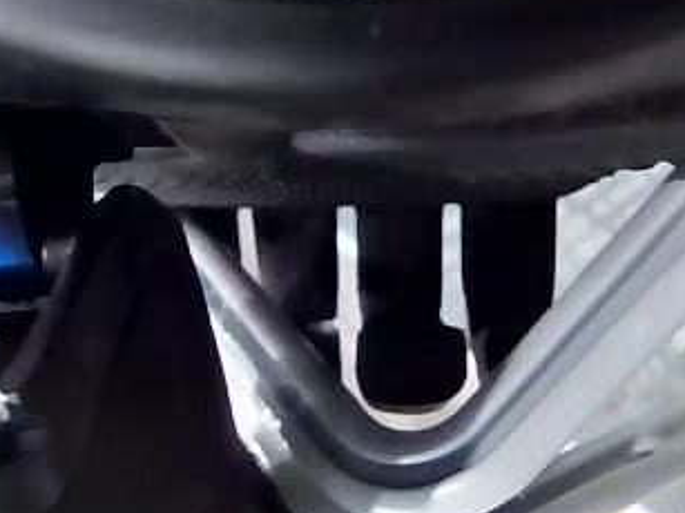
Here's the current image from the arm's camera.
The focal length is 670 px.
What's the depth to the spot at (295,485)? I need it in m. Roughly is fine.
Approximately 0.10 m.
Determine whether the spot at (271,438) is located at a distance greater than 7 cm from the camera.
Yes.
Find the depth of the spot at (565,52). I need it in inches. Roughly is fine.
Approximately 2 in.
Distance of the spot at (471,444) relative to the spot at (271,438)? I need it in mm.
Approximately 30 mm.
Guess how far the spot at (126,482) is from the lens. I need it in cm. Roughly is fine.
Approximately 6 cm.
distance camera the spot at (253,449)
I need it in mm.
Approximately 100 mm.
